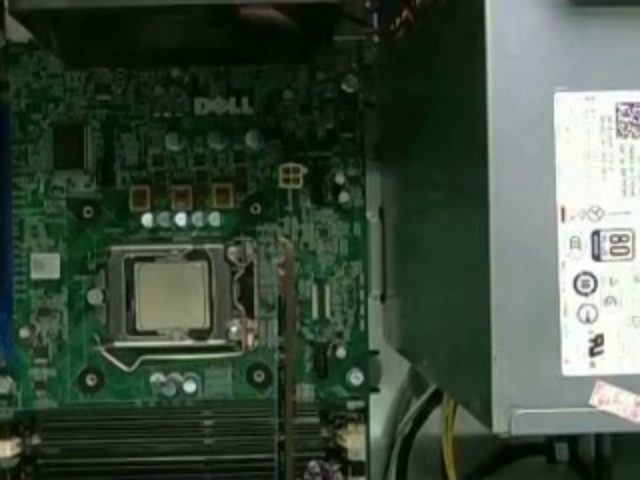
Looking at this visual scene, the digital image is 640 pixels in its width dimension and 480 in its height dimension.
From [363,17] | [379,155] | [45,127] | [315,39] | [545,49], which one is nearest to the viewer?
[545,49]

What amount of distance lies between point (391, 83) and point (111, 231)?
13.9 cm

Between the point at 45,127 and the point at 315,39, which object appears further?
the point at 45,127

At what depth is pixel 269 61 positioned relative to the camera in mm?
303

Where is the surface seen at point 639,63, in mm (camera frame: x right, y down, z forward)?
(87, -49, 225)

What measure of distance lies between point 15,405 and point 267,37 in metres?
0.20

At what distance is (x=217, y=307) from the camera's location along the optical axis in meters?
0.35

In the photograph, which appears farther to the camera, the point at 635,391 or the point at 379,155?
the point at 379,155

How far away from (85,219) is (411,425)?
0.562ft

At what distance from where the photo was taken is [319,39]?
11.11 inches

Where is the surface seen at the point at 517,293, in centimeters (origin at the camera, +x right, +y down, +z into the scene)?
(5.3, 1.4, 22.4)

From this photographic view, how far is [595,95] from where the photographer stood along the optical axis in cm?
22.4

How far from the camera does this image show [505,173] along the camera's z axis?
222mm

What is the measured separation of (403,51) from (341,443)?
167 millimetres

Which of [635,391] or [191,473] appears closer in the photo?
[635,391]

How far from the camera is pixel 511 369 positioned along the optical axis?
0.736 feet

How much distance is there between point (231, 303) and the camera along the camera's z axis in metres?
0.35

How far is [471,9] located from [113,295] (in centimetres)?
19.8

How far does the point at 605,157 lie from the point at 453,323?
71 millimetres

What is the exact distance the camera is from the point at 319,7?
0.726 ft

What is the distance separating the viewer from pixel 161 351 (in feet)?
1.14

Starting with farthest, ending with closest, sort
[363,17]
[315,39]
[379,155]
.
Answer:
1. [379,155]
2. [363,17]
3. [315,39]

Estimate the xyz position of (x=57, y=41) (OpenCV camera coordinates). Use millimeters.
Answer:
(-85, -64, 246)
